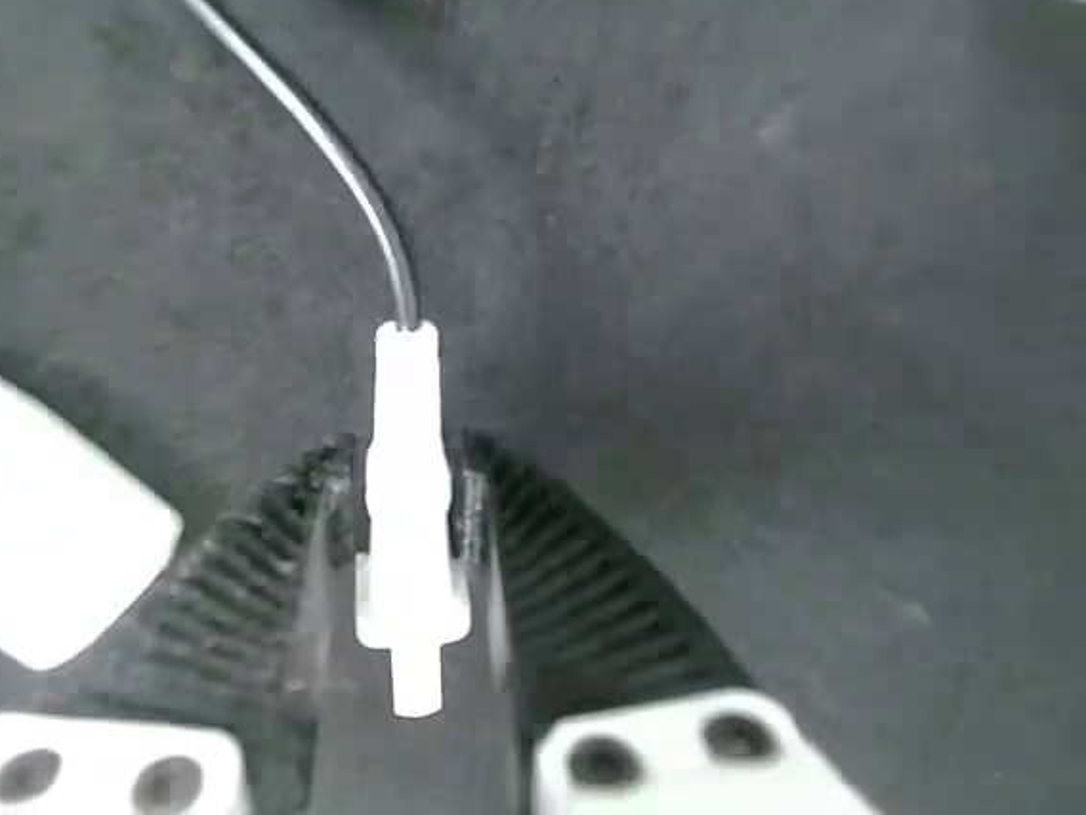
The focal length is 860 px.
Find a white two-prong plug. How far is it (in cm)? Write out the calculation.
Location: (413, 604)
Edge pixels: (414, 331), (414, 716)
Size in the image = 716 - 331 = 385 px
Physical size ≈ 5.5 cm
Distance from the camera = focal length * physical size / size in the image = 860 * 5.5 / 385 = 12.3 cm
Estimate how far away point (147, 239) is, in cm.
13.7
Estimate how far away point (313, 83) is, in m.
0.126
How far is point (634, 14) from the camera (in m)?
0.122
